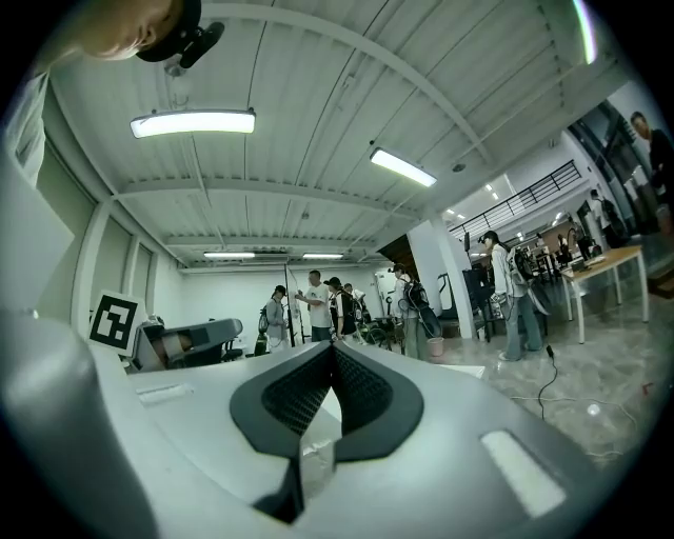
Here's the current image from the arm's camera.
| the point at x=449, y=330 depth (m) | 2.7 |
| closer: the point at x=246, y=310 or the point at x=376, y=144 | point at x=376, y=144 |
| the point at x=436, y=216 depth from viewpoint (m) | 2.9 |
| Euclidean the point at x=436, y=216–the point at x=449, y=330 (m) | 2.3 |
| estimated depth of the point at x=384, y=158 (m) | 1.5 |
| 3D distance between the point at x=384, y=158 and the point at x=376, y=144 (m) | 0.3 |
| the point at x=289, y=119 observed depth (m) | 1.2 |
